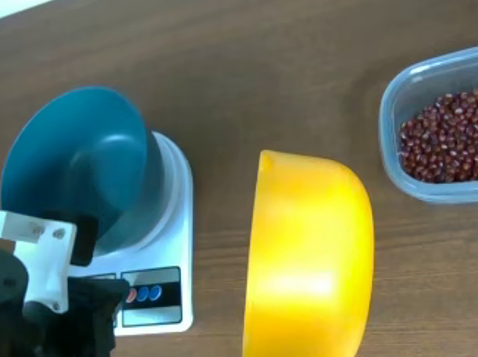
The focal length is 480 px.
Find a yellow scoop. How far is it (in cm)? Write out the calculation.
Position in the image: (311, 226)
Opposite edges: (248, 291), (369, 300)
Apparent span = sqrt((369 - 248)^2 + (300 - 291)^2) = 121 px
Real span ≈ 2.7 cm
Distance from the camera = focal length * real span / apparent span = 480 * 2.7 / 121 = 10.7 cm
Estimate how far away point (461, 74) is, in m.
0.381
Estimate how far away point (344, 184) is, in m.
0.107
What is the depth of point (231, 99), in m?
0.525
